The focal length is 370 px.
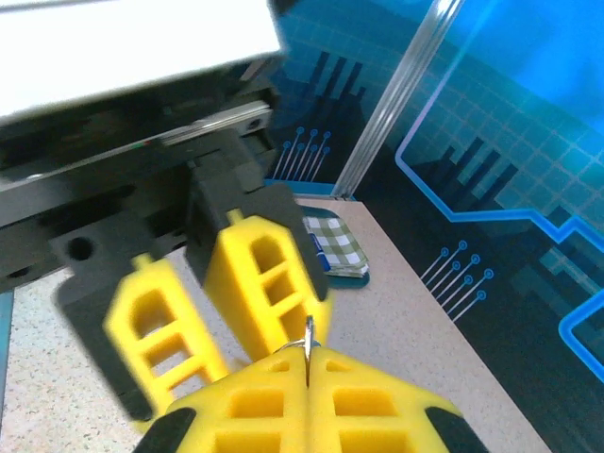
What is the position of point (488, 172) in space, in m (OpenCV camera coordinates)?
(0.342, -0.107, 0.678)

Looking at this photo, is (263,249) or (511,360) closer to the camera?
(263,249)

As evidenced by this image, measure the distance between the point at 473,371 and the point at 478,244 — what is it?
0.229 meters

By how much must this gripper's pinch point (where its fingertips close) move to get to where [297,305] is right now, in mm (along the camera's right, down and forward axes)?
(-3, -12, 20)

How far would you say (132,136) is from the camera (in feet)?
0.339

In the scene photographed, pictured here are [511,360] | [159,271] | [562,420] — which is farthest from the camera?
[511,360]

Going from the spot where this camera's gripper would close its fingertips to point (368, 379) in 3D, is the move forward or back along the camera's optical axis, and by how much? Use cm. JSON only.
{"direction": "back", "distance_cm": 2.0}

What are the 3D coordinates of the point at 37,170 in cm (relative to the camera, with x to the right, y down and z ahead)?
(-6.6, -1.5, 9.1)

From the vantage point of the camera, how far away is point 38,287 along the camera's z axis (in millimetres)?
461

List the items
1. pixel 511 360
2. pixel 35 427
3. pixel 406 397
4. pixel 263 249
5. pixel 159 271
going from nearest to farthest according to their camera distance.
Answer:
pixel 406 397, pixel 159 271, pixel 263 249, pixel 35 427, pixel 511 360

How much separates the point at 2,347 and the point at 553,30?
88.1cm

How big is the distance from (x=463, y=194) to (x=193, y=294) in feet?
1.747

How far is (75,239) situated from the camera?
9.1cm

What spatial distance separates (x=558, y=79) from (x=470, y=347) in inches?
19.04

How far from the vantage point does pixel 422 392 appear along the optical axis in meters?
0.069

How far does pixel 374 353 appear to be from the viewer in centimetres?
59.4

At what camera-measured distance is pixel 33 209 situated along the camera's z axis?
0.087 meters

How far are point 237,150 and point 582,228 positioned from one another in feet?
2.057

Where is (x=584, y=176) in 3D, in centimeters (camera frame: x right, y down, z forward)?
(42.7, -8.2, 55.4)

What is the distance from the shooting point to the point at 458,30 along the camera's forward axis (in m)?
0.726

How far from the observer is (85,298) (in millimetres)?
87

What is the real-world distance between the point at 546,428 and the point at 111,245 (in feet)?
2.421

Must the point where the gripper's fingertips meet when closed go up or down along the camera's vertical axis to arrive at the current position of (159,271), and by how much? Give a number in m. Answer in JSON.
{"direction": "up", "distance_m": 0.024}

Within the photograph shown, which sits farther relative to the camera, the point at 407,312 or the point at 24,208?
the point at 407,312

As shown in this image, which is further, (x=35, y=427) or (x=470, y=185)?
(x=470, y=185)

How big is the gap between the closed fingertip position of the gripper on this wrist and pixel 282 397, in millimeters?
23

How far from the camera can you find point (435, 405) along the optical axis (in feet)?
0.210
